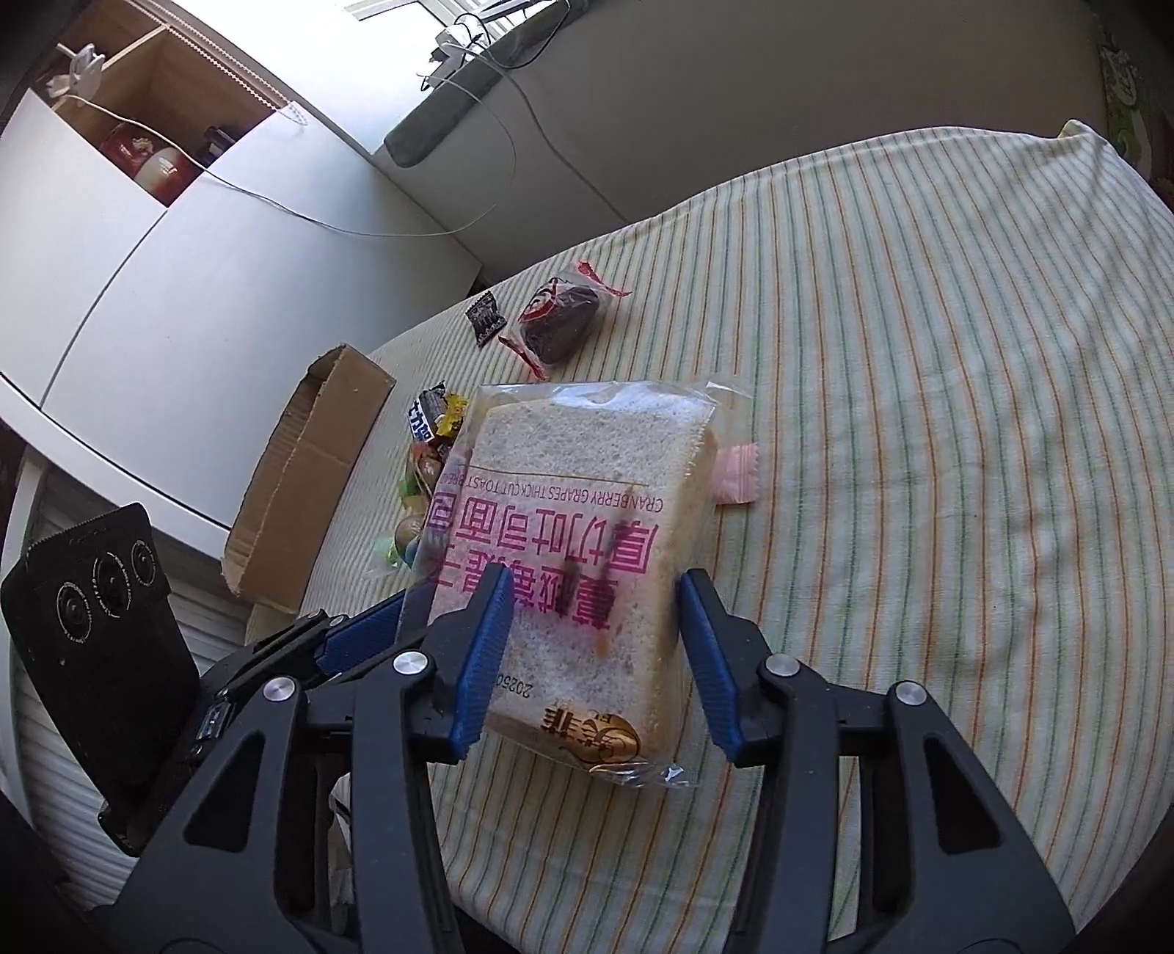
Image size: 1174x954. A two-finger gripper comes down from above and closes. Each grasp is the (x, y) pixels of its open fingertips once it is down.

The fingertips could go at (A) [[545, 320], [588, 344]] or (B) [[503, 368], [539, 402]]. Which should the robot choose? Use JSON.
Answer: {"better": "A", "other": "misses"}

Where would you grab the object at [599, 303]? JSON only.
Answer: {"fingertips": [[516, 379], [622, 277]]}

